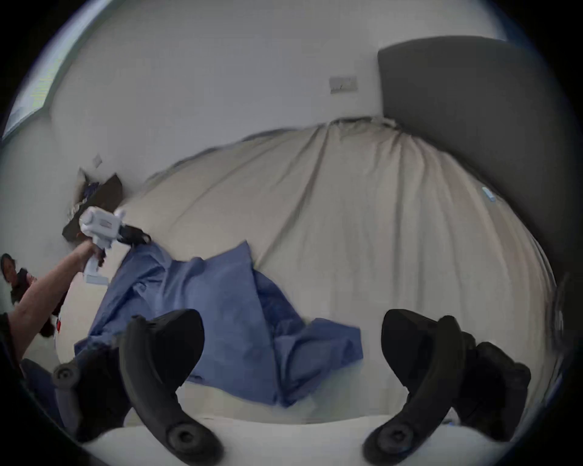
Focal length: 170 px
For the log: distance between pixel (254,220) and pixel (271,120) in metres? Round it. 0.89
Tell me if pixel (353,277) is farther away than pixel (254,220). (Y/N) N
How far back from the lens is pixel (271,120) in metres? Round it. 0.93
What is the Euclidean distance between pixel (425,292) and pixel (240,135) in metres? Round it. 1.21
What's farther from the viewpoint: pixel (240,135) or pixel (329,328)? pixel (240,135)
Given 0.4 meters, is pixel (364,274) nearer the camera than that? (Y/N) Y
